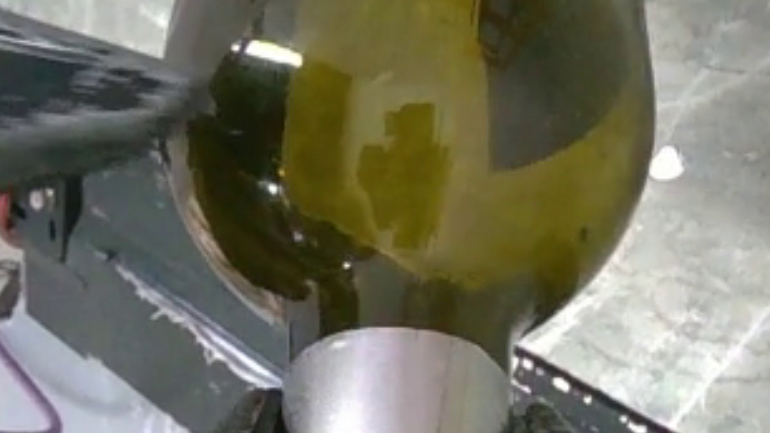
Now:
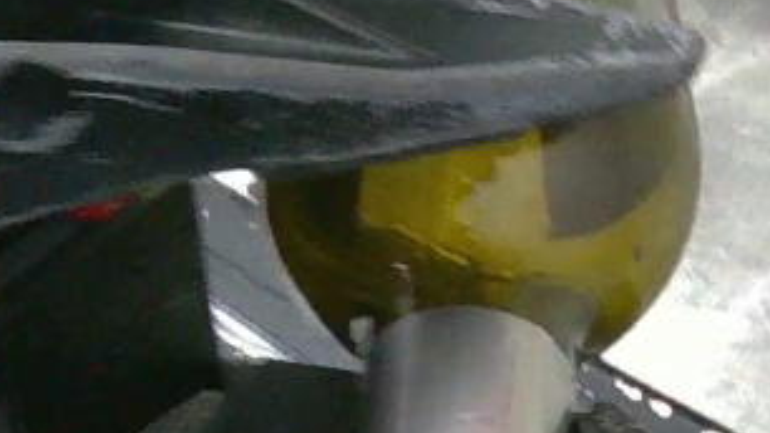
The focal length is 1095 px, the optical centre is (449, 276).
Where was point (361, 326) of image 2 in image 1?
moved
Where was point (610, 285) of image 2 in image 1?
moved
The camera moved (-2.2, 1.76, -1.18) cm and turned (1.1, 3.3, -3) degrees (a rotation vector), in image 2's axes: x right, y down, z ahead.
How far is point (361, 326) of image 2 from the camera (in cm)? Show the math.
Same point in image 1: it moved, so can't triangulate
Depth by eye ≈ 14.0 cm
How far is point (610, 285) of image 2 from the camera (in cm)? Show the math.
Same point in image 1: it moved, so can't triangulate
Depth by eye ≈ 14.6 cm
